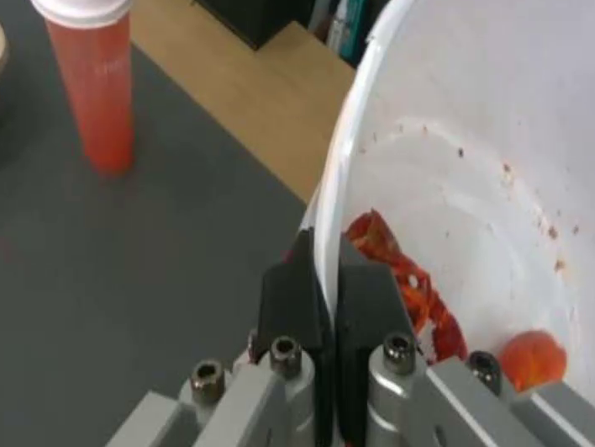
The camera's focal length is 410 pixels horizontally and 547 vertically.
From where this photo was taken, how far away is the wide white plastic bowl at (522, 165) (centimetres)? 20.9 centimetres from the camera.
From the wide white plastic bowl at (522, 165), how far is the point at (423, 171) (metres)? Close to 0.055 metres.
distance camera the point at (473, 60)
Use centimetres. Close to 18.2 centimetres.
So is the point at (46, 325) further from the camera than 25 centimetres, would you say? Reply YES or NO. YES
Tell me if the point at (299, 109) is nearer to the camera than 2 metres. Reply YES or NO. YES
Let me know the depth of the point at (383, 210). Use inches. I'd estimate 7.4 inches.
